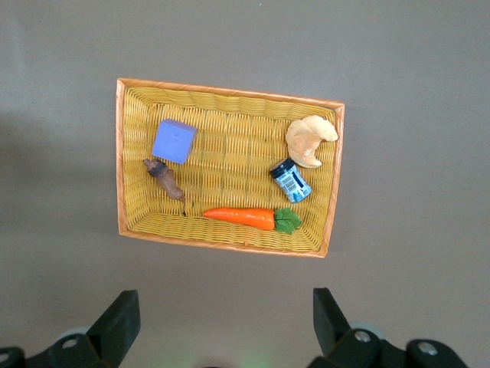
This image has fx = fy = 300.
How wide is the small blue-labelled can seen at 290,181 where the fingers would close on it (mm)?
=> It measures about 43 millimetres.
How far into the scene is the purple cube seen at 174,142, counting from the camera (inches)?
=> Around 20.0 inches.
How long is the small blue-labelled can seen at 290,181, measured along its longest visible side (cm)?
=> It comes to about 7.8 centimetres.
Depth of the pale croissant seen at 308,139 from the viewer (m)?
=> I'd say 0.516 metres.
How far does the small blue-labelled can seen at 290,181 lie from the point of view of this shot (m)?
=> Approximately 0.536 metres.
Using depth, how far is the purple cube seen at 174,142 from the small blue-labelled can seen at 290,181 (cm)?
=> 21.6 centimetres
